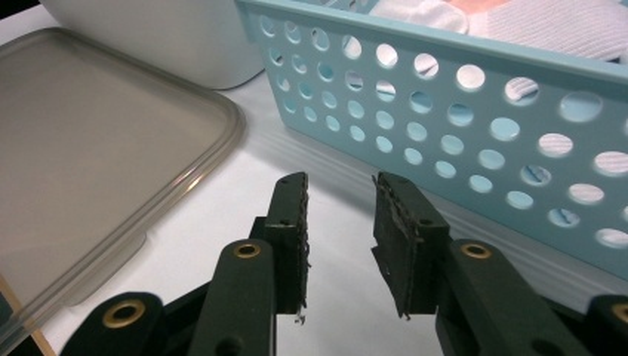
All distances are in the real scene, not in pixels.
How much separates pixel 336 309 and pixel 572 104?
105 mm

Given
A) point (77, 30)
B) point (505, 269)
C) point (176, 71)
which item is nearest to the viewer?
point (505, 269)

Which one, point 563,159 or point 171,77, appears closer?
point 563,159

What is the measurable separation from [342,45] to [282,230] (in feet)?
0.270

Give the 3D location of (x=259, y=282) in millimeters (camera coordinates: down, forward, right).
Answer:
(19, 60, -10)

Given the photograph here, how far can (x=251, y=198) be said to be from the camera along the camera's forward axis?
0.171 metres

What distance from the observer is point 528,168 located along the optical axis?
116 millimetres

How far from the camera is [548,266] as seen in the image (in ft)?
0.425

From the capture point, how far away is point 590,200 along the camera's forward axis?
105 millimetres

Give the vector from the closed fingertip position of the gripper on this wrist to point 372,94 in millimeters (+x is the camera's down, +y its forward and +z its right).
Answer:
(-43, 21, 16)

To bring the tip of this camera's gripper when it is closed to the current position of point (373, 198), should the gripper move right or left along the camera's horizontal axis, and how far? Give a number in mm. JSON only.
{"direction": "right", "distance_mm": 22}

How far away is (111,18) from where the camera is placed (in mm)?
243

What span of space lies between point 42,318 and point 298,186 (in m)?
0.136

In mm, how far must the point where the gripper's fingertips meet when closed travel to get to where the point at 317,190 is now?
57

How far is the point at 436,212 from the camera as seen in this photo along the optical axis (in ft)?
0.256

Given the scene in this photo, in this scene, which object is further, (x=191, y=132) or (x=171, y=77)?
(x=171, y=77)

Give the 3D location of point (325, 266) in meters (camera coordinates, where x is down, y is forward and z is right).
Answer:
(0.038, 0.142, 0.006)

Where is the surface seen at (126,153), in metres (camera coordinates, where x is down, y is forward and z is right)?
(-0.016, 0.205, -0.119)

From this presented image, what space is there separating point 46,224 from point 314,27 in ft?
0.581

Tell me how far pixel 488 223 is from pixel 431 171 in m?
0.034

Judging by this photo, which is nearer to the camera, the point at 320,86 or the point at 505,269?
the point at 505,269

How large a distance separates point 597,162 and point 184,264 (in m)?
0.162

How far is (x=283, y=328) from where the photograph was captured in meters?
0.127

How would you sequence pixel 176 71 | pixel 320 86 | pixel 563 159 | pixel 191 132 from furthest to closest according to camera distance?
pixel 176 71, pixel 191 132, pixel 320 86, pixel 563 159

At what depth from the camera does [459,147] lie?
125 millimetres

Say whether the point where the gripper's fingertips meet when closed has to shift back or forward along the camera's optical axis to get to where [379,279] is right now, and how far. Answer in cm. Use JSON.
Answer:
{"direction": "forward", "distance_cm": 2.3}

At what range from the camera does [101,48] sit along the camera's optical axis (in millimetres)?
300
